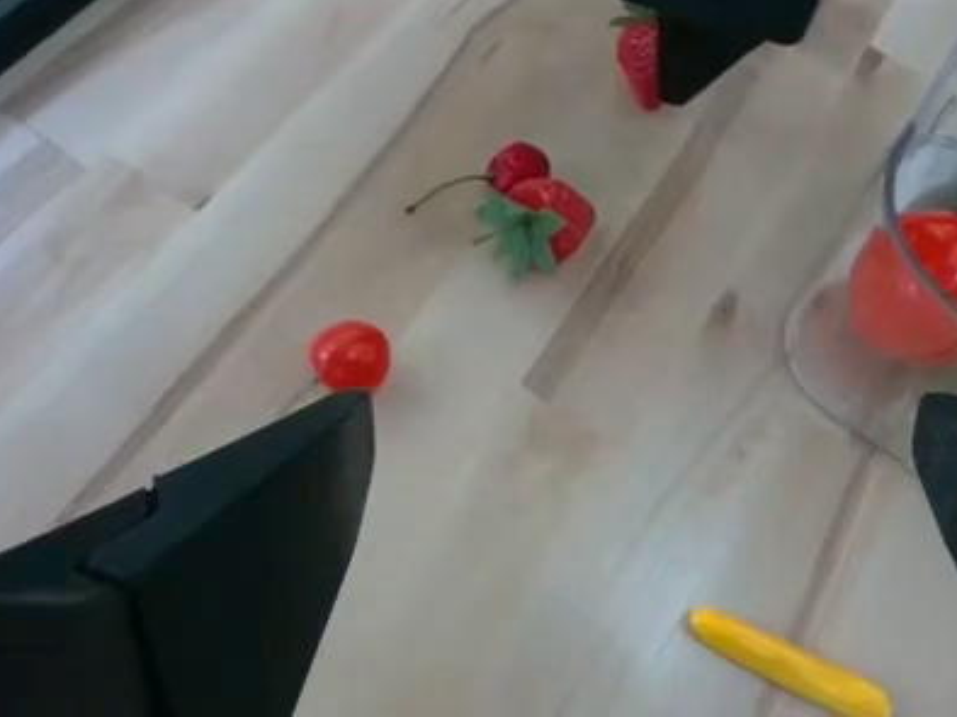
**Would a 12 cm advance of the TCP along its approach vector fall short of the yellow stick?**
No

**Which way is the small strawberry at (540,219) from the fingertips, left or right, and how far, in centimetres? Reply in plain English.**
Maybe 2.3 cm to the left.

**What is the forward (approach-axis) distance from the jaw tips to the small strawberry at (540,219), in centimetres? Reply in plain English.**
16.3 cm.

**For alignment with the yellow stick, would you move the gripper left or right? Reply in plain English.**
Right for the yellow stick.

